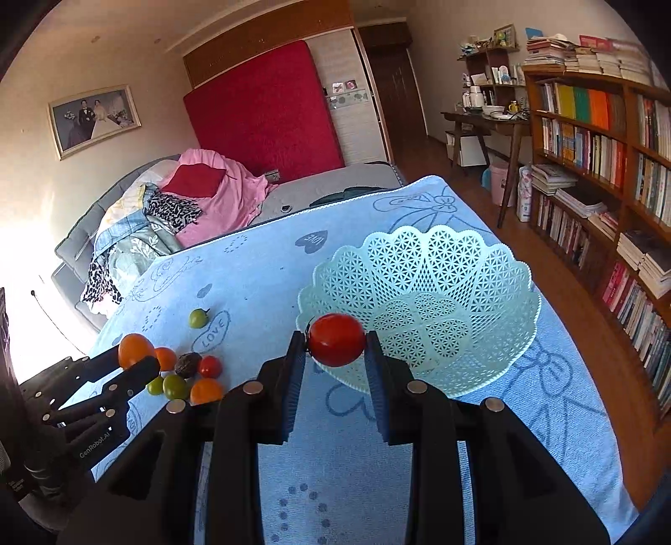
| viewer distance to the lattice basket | 25 centimetres |
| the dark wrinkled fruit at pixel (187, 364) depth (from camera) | 26 centimetres |
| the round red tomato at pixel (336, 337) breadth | 3 centimetres |
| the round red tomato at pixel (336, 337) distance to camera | 11 centimetres |
